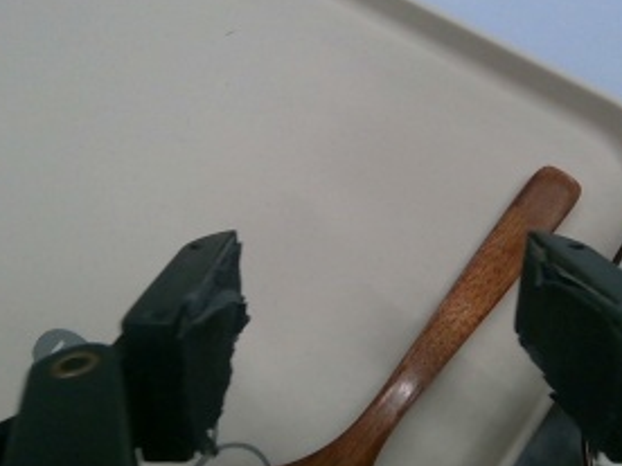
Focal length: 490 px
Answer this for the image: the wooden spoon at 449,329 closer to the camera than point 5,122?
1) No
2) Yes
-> 2)
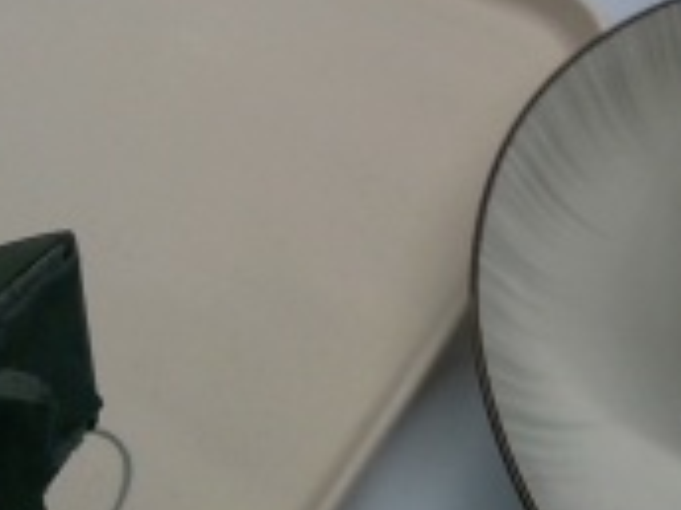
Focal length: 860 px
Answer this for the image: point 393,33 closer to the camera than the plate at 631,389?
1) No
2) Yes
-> 1)
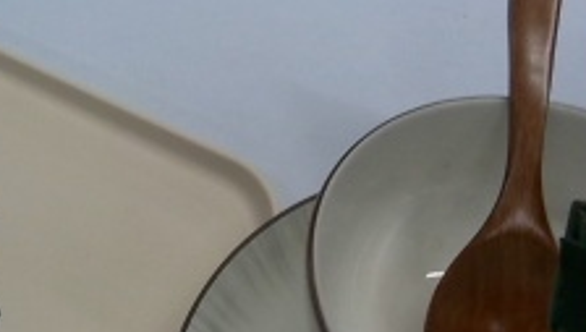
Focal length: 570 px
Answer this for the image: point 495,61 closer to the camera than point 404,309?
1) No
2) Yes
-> 1)
